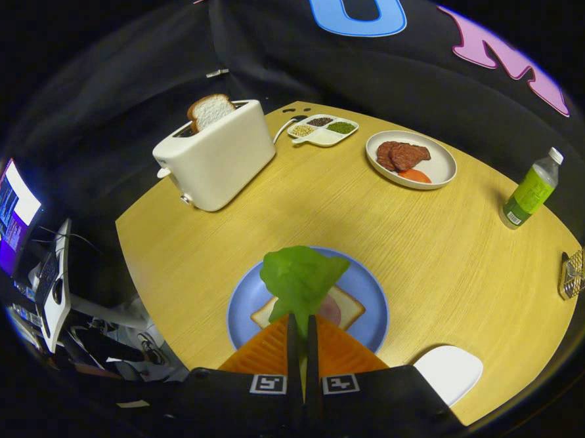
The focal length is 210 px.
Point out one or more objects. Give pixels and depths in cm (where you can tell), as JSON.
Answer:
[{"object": "toaster", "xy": [217, 155], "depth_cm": 33.8}, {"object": "blue plate", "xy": [372, 303], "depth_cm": 23.8}, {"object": "meat plate", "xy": [440, 166], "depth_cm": 39.0}, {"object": "bread slice", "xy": [210, 110], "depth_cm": 32.4}, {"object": "leafy greens", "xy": [300, 278]}]

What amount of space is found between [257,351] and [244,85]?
1115mm

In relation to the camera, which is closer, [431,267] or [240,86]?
[431,267]

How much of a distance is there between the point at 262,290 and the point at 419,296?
0.219 metres

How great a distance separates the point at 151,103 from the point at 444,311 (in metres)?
1.155

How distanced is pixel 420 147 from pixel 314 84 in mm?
521

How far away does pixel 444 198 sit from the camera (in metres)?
0.340

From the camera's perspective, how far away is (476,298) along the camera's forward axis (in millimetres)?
212

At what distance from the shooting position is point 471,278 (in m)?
0.235

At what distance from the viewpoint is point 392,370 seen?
0.059 meters

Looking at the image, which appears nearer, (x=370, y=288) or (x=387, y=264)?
(x=370, y=288)

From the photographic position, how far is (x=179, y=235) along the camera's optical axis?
15.45 inches

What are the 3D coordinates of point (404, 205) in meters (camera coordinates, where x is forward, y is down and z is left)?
(0.346, -0.030, -0.197)

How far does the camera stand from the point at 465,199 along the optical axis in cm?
33.1

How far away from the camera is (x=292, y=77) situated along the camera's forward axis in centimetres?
68.9

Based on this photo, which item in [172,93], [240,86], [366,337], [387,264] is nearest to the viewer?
[366,337]

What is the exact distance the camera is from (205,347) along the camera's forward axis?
0.801 feet

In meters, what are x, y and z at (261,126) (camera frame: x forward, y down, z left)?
(0.395, -0.214, 0.064)
